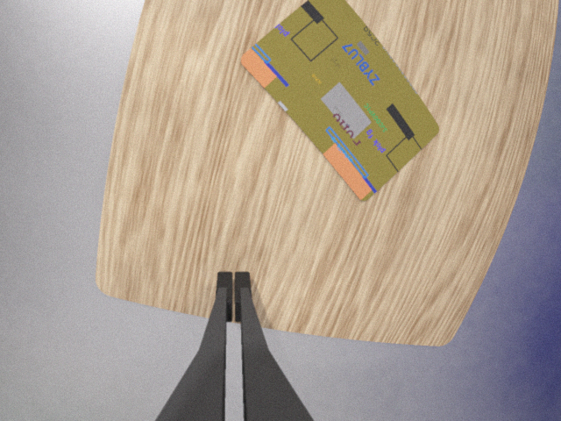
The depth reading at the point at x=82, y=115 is 13.6 cm.
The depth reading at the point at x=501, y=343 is 22.4 cm.
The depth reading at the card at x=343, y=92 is 14.8 cm.
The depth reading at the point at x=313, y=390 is 20.4 cm.
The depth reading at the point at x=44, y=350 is 16.9 cm.
